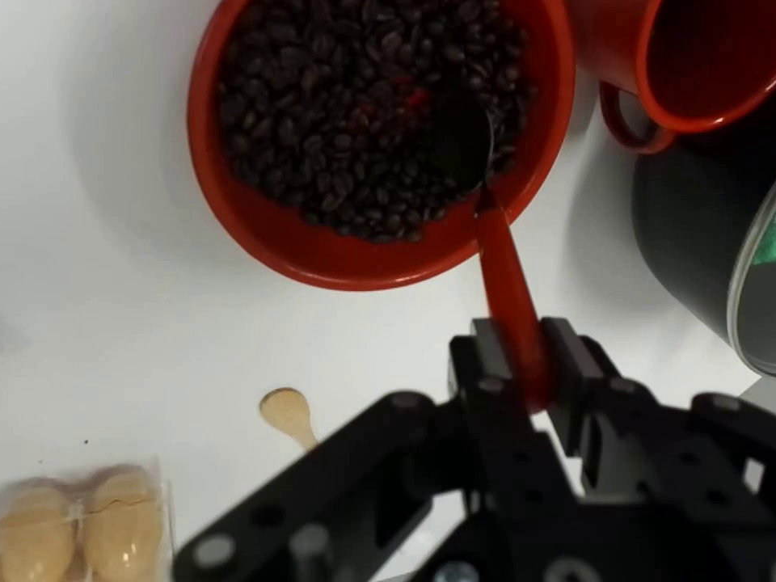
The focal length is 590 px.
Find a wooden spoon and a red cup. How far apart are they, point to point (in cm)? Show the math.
Wooden spoon: pixel (288, 411), depth ≈ 38.9 cm
Red cup: pixel (620, 48), depth ≈ 23.7 cm
Gap across the image ≈ 24.0 cm
Depth gap = 38.9 - 23.7 = 15.2 cm
Distance = √(gap across the image² + depth gap²) = √(24.0² + 15.2²) = 28.4 cm
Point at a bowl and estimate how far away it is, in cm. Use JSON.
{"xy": [369, 271], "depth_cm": 27.5}
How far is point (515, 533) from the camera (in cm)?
8.0
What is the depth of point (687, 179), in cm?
30.8
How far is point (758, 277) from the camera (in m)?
0.405
